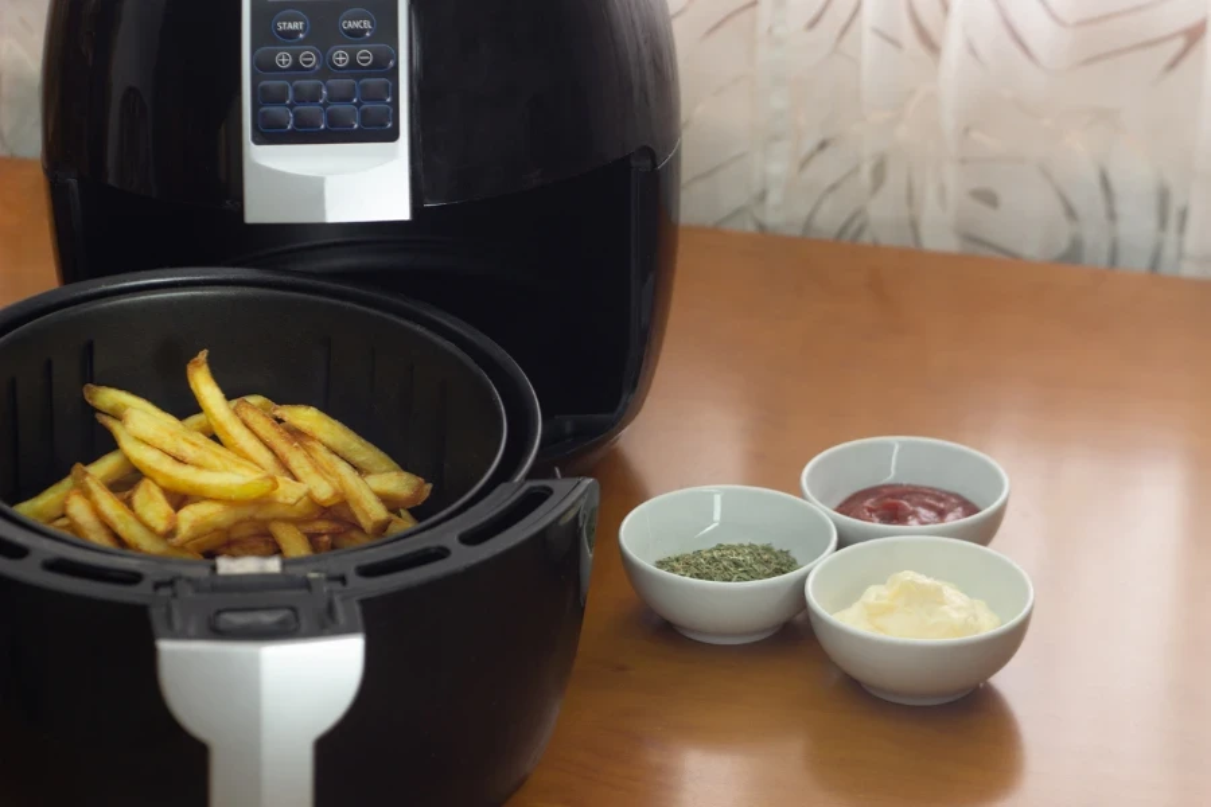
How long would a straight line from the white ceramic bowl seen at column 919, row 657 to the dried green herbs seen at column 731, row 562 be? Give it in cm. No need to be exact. ~10 cm.
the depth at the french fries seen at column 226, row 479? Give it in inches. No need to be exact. ~33 in.
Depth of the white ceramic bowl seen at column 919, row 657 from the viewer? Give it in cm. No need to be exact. ~88 cm.
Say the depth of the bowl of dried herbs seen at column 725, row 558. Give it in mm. ~959 mm.
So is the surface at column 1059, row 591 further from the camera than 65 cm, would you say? Yes.
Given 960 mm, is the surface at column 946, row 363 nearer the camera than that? No.
